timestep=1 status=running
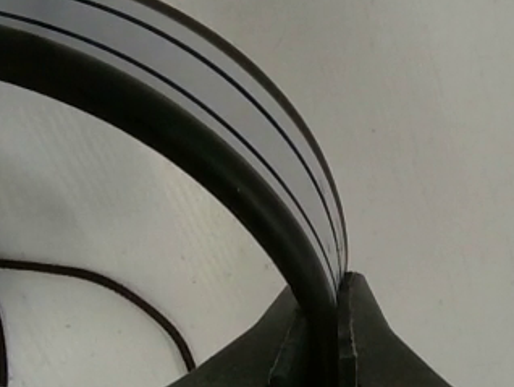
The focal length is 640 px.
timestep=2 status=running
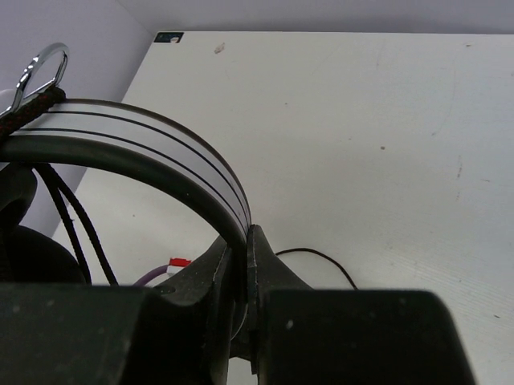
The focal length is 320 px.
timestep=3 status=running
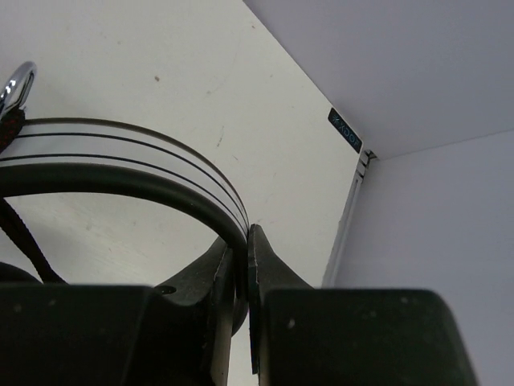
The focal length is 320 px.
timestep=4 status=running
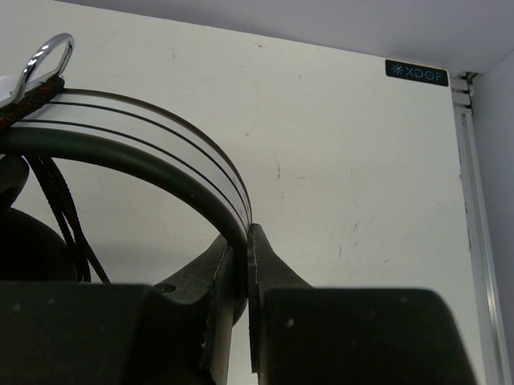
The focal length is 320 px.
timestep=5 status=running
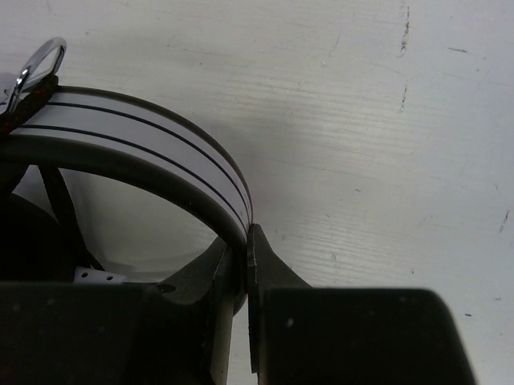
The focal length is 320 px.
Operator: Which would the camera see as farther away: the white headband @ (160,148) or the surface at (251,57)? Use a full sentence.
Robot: Comparing the surface at (251,57) and the white headband @ (160,148), the more distant object is the surface at (251,57).
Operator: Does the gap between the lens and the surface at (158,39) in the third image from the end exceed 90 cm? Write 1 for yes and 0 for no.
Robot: 0
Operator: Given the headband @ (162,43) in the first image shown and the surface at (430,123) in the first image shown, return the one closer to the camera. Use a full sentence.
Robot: Checking the headband @ (162,43) in the first image shown against the surface at (430,123) in the first image shown, the one with less depth is the headband @ (162,43) in the first image shown.
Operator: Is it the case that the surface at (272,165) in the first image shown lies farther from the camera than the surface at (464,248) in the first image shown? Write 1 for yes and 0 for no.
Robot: 0
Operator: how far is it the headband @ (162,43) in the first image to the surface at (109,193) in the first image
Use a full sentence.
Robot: From the headband @ (162,43) in the first image to the surface at (109,193) in the first image it is 20.8 cm.
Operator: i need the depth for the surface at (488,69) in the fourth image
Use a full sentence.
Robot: The photo places the surface at (488,69) in the fourth image at a depth of 52.5 cm.
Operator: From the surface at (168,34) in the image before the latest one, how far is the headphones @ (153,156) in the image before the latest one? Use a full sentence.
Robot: The headphones @ (153,156) in the image before the latest one lies at a distance from the surface at (168,34) in the image before the latest one of about 46.4 cm.
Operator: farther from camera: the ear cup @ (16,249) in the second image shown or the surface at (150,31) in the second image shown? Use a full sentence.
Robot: For the ear cup @ (16,249) in the second image shown versus the surface at (150,31) in the second image shown, the deeper object is the surface at (150,31) in the second image shown.
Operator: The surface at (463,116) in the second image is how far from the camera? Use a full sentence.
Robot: The distance from the camera to the surface at (463,116) in the second image comes out to 45.7 cm.
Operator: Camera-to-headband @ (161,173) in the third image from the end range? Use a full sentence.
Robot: As far as I can tell, the headband @ (161,173) in the third image from the end is 9.0 cm from the camera.
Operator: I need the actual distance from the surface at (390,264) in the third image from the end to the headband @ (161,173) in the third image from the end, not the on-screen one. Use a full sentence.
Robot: A straight line from the surface at (390,264) in the third image from the end to the headband @ (161,173) in the third image from the end would be 52.9 cm long.
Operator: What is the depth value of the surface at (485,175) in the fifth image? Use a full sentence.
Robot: The scene depth at the surface at (485,175) in the fifth image is 19.4 cm.
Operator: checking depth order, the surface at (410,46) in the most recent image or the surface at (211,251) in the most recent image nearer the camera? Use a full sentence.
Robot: The surface at (410,46) in the most recent image and the surface at (211,251) in the most recent image differ in depth, and the closer of them is the surface at (211,251) in the most recent image.
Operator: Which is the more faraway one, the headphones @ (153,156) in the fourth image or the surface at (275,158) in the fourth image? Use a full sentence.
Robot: Of the pair the headphones @ (153,156) in the fourth image and the surface at (275,158) in the fourth image, the one farther out is the surface at (275,158) in the fourth image.
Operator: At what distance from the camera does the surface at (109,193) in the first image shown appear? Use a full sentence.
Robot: The depth of the surface at (109,193) in the first image shown is 31.1 cm.
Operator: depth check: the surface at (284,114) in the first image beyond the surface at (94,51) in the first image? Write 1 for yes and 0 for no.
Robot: 1
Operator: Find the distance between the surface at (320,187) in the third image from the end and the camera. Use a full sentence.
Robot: The z-distance from the camera to the surface at (320,187) in the third image from the end is 55.9 cm.
